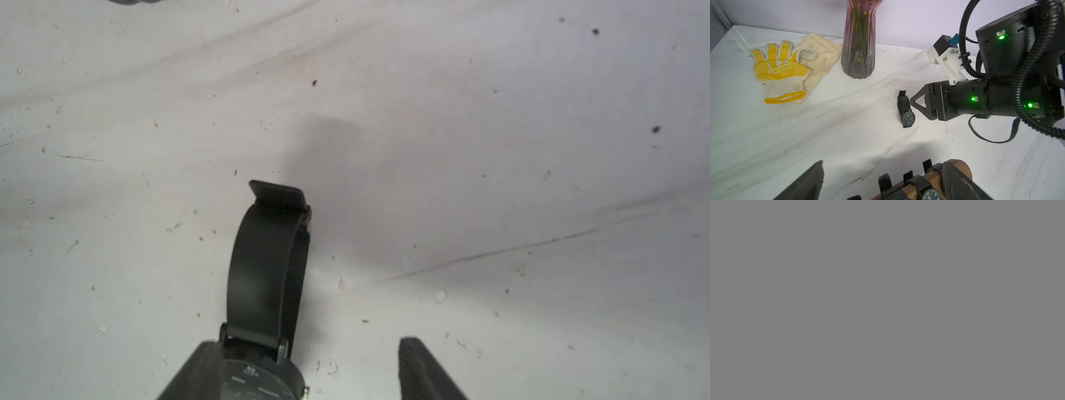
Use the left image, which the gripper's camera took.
1. I need to point straight at the dial located at (265, 389). How much left/right, how much up/down in centimetres?
Go 1.5 centimetres to the left and 4.0 centimetres down.
2. How far does the hand need to go straight ahead to be even with the dial located at (265, 389) in centimetres?
Estimated 1.7 centimetres.
